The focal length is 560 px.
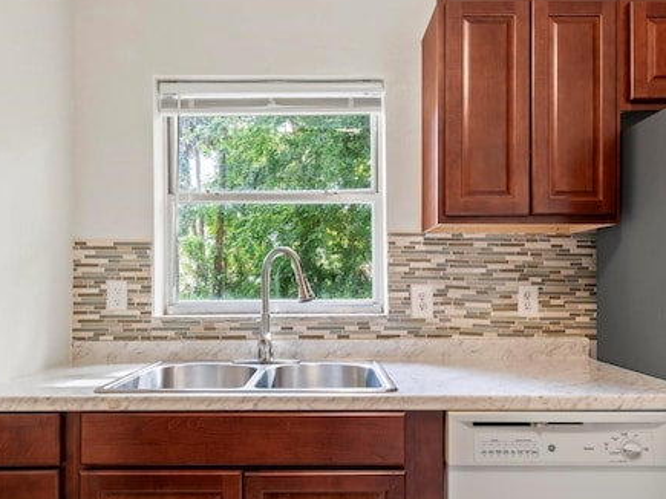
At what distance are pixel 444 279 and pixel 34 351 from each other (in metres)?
1.42

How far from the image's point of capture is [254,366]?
6.35ft

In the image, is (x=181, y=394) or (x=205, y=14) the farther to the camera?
(x=205, y=14)

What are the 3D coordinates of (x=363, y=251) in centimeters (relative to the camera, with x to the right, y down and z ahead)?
(12, 1, 220)

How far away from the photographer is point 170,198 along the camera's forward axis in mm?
2187

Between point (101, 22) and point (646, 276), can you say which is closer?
point (646, 276)

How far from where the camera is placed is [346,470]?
1394 millimetres

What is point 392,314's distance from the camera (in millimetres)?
2079

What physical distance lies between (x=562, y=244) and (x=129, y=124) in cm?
167

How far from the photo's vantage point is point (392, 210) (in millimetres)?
2099

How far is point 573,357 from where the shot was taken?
2.05 m

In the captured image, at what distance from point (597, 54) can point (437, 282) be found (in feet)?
2.94

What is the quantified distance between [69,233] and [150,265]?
31cm

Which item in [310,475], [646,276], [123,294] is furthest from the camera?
[123,294]

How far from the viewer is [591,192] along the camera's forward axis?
1766mm

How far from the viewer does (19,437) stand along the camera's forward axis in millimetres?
1386

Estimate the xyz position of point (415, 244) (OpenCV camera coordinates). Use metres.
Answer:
(0.31, -0.02, 2.09)

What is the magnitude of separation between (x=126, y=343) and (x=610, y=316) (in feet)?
5.67

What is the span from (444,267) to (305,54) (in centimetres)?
94

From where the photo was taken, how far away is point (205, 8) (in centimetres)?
212

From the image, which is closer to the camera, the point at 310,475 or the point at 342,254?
the point at 310,475

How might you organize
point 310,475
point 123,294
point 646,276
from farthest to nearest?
1. point 123,294
2. point 646,276
3. point 310,475

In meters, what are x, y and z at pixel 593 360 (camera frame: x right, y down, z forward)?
(0.94, 0.40, 2.02)
